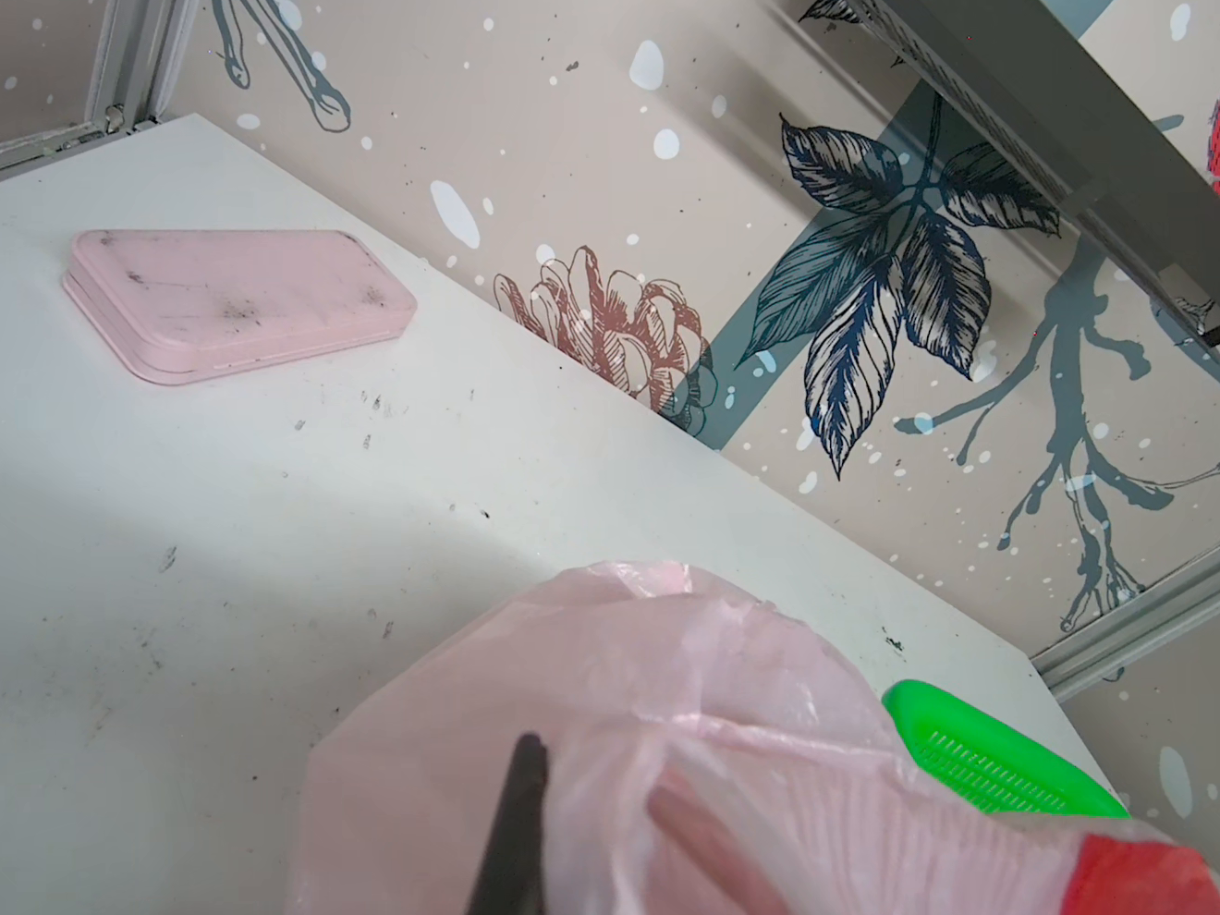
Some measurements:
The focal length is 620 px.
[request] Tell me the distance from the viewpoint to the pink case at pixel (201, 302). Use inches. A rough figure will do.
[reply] 13 inches
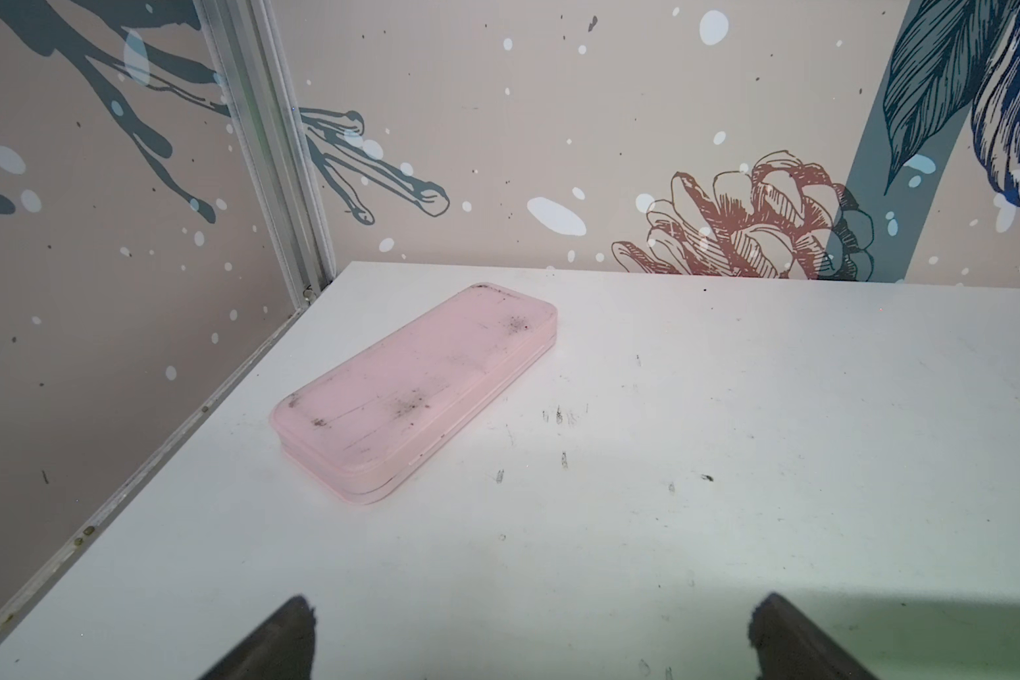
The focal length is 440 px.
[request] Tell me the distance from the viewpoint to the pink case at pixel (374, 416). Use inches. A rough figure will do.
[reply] 10 inches
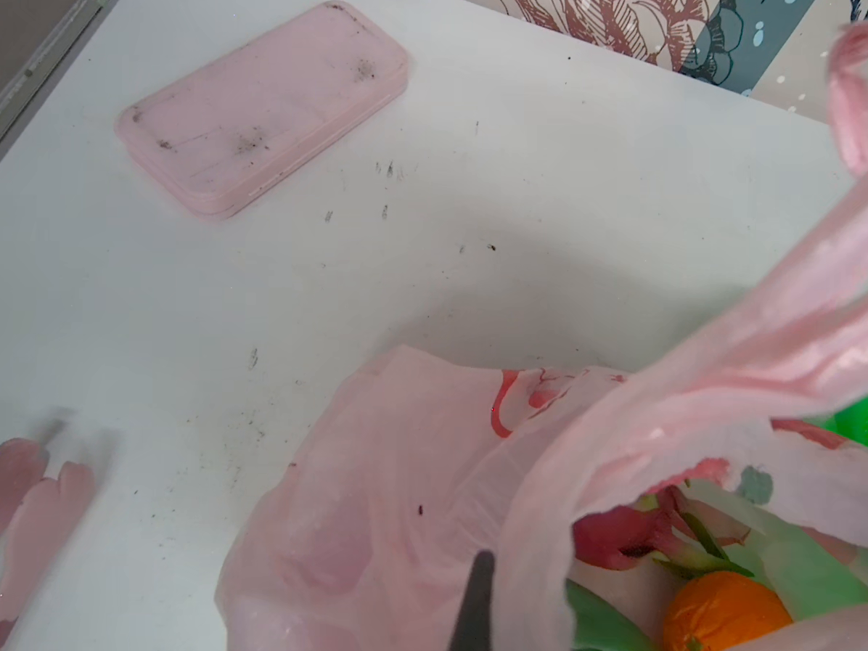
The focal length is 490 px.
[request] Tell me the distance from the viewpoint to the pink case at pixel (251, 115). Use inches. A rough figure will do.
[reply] 13 inches
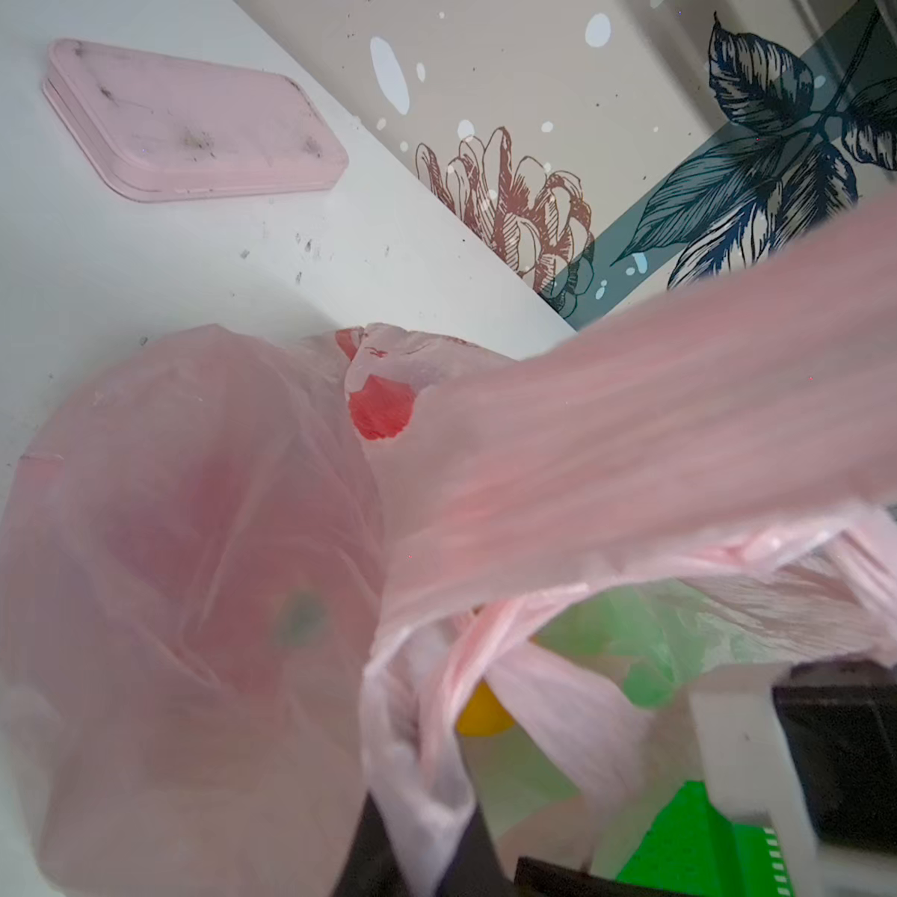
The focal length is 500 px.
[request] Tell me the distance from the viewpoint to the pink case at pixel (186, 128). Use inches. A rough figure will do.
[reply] 13 inches
